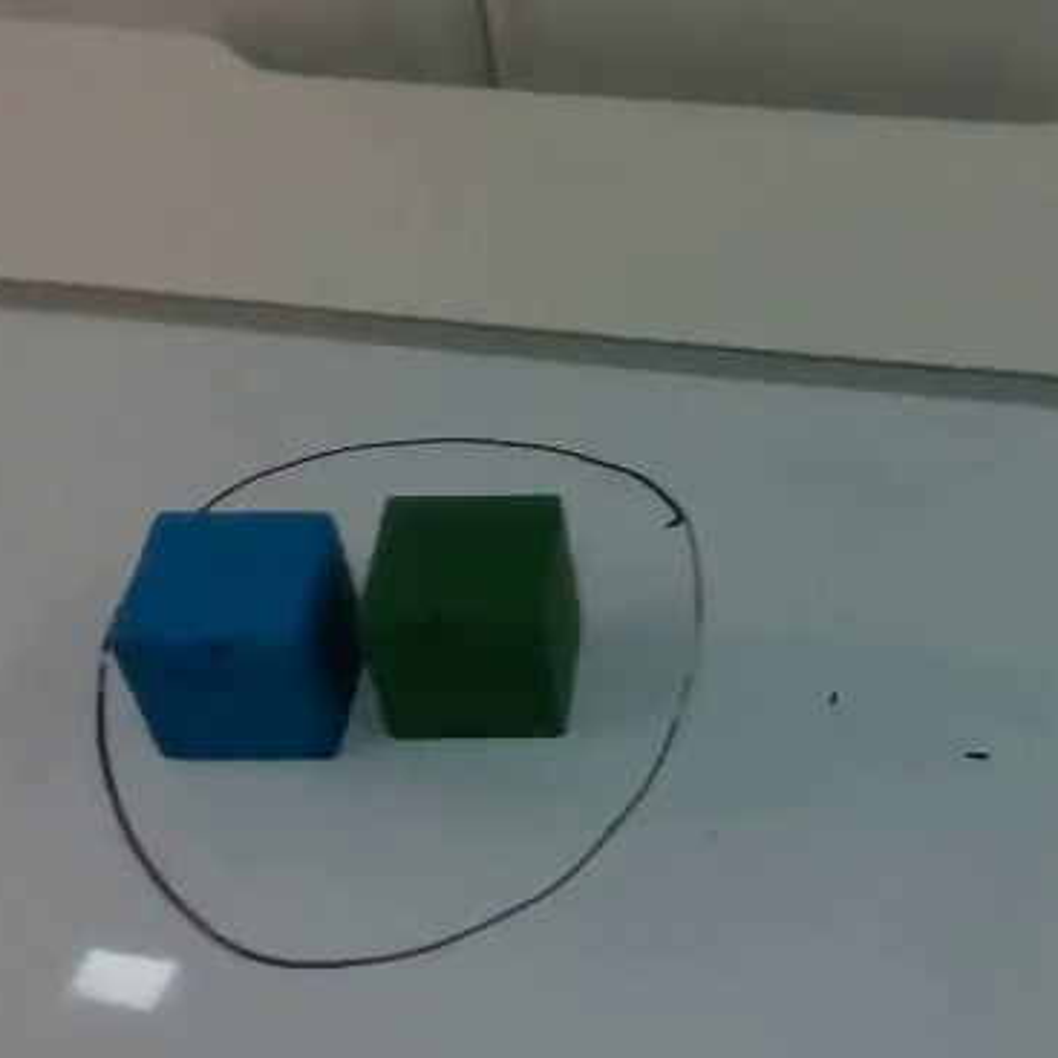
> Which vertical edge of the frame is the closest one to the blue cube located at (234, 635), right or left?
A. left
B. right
A
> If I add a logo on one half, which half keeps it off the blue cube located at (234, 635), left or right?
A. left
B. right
B
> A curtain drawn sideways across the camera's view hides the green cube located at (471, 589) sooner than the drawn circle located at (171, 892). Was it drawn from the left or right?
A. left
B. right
B
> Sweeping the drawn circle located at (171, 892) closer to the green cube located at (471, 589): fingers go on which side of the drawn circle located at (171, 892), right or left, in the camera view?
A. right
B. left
B
